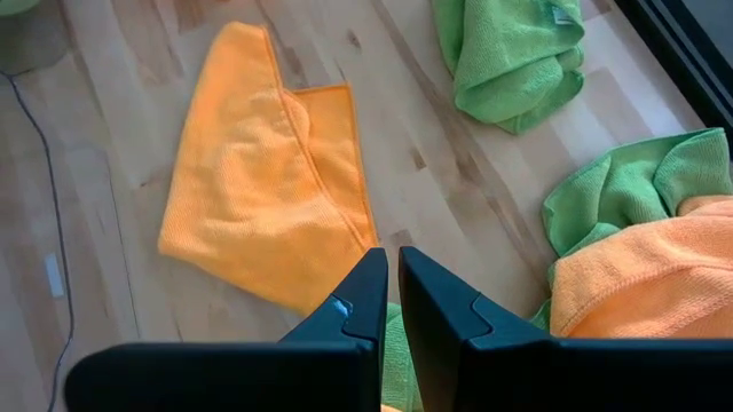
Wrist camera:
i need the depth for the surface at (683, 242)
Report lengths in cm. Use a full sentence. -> The surface at (683, 242) sits 27.8 centimeters from the camera.
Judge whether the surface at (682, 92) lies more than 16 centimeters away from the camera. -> yes
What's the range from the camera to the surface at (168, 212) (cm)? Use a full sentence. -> The surface at (168, 212) lies at roughly 32.5 centimeters from the camera.
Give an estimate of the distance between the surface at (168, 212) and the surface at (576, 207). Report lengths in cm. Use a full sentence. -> Measured point to point, the surface at (168, 212) and the surface at (576, 207) are 36.1 centimeters apart.
